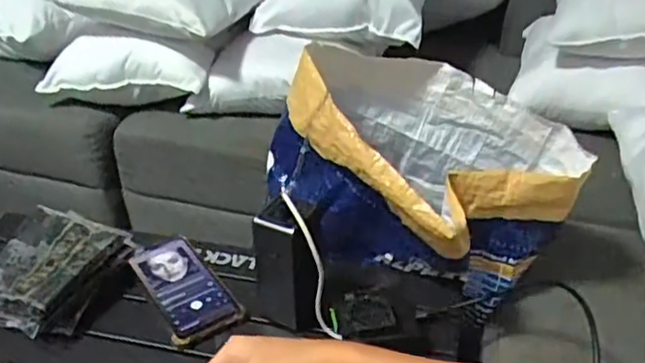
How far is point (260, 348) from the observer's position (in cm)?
49.6

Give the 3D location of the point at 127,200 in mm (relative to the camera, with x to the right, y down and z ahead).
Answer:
(-387, 37, 1232)

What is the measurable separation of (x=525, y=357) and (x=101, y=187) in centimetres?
86.9

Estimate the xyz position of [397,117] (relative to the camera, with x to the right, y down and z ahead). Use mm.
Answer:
(93, -79, 773)

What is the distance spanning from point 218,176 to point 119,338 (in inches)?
20.24

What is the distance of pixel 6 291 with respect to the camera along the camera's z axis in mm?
625

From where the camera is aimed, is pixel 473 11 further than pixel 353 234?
Yes

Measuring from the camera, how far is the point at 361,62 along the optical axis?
734 mm

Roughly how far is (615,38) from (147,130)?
0.802 meters

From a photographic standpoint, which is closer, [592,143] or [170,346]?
[170,346]

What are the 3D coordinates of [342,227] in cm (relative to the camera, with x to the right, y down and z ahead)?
(2.2, 5.2, 69.6)

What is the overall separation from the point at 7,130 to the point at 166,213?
1.107 feet

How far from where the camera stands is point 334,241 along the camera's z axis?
0.712 m

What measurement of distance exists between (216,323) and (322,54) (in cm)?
33.0

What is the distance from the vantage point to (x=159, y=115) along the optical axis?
1.109 m

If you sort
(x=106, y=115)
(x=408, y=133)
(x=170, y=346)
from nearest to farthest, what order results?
(x=170, y=346), (x=408, y=133), (x=106, y=115)

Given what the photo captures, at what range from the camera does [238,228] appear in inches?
46.74

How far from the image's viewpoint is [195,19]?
39.63 inches

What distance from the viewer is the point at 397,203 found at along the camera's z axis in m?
0.608

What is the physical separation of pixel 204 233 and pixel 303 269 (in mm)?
661

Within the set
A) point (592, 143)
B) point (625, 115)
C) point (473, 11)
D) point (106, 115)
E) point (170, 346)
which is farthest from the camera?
point (473, 11)

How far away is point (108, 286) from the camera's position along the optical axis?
672 millimetres

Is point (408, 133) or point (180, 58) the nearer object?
point (408, 133)
